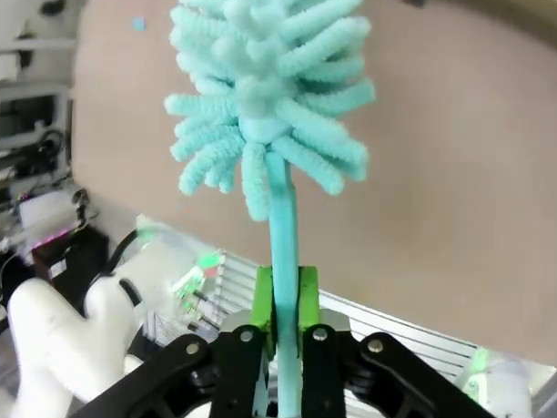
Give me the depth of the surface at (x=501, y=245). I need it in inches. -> 13.9 in
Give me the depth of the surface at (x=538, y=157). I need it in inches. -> 11.9 in
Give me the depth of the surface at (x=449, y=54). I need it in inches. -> 12.3 in
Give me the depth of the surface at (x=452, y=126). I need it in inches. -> 13.3 in
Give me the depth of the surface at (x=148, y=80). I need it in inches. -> 18.6 in
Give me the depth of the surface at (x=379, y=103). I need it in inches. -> 14.3 in
